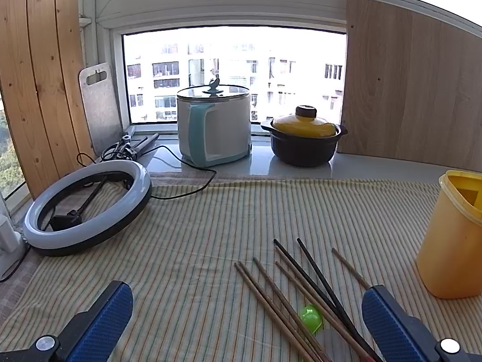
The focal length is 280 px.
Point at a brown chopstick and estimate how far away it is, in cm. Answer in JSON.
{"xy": [239, 266], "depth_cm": 35.0}
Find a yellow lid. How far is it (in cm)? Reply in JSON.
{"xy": [302, 124], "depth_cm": 56.6}
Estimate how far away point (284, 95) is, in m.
0.721
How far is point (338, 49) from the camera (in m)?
0.631
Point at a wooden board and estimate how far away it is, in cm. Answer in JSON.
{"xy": [423, 82], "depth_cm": 55.5}
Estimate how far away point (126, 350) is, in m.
0.241
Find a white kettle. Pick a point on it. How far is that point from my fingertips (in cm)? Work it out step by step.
Where the fingertips would meet: at (243, 279), depth ~ 13.1 cm
White kettle: at (215, 115), depth ~ 52.3 cm
Ahead = object depth - fingertip depth = 52.3 - 13.1 = 39.2 cm
Right of the fingertips ~ -5.7 cm
Down from the fingertips ~ -21.3 cm
Total distance = sqrt(ahead**2 + right**2 + down**2) = sqrt(39.2**2 + (-5.7)**2 + (-21.3)**2) = 45.0 cm
